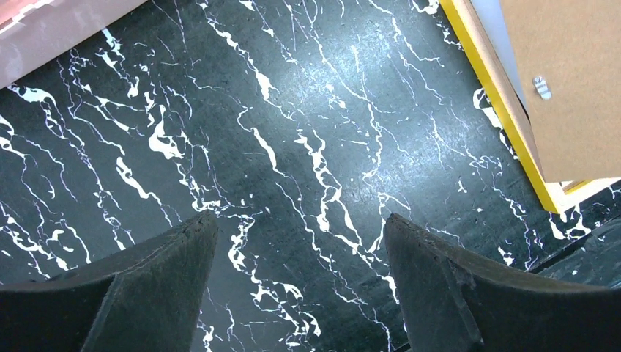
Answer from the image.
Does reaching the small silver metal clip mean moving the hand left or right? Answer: Right, no doubt.
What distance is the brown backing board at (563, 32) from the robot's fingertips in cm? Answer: I'd put it at 27.5 cm.
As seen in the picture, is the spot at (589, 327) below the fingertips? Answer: Yes.
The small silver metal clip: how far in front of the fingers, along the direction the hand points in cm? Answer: Still 16.9 cm.
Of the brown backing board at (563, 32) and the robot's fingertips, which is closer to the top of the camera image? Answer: The brown backing board at (563, 32) is closer to the top edge than the robot's fingertips.
